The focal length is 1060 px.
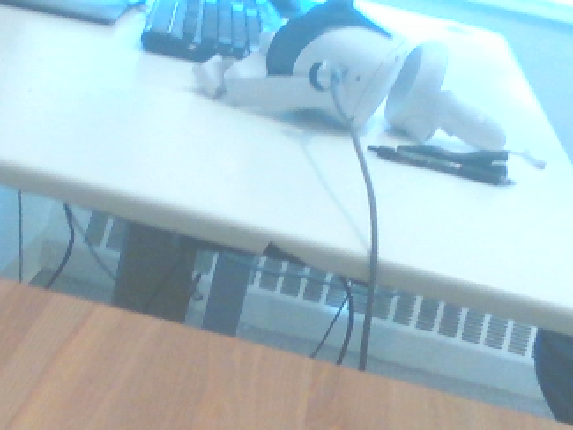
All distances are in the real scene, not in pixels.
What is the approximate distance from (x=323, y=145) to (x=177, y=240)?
0.689 feet

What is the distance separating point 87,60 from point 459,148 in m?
0.41

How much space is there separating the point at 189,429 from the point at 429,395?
0.17 m

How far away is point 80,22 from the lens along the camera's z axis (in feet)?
4.41

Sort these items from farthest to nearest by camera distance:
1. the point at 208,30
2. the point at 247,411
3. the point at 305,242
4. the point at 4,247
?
the point at 4,247
the point at 208,30
the point at 305,242
the point at 247,411

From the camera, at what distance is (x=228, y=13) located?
59.59 inches

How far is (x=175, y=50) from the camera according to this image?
1281 millimetres

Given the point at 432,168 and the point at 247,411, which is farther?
the point at 432,168

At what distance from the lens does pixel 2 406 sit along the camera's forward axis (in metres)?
0.52

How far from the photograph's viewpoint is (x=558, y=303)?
78.2 cm

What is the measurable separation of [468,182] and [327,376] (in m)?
0.45

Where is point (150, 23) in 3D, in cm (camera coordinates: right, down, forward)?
(-16.8, -23.7, 131.2)

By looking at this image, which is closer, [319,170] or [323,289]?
[319,170]

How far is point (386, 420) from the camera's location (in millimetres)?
598

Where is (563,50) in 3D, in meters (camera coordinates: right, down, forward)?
(0.579, -0.347, 2.288)

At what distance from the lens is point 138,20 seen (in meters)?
1.44

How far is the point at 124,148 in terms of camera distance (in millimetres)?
895

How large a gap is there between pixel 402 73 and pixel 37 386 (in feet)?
2.33

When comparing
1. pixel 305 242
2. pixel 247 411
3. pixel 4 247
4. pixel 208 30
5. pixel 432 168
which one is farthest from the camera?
pixel 4 247

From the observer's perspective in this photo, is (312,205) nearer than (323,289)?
Yes

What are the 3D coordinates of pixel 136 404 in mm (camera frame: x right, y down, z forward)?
(-78, 99, 551)

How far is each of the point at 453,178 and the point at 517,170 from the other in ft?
0.39

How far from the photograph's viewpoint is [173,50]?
4.202ft
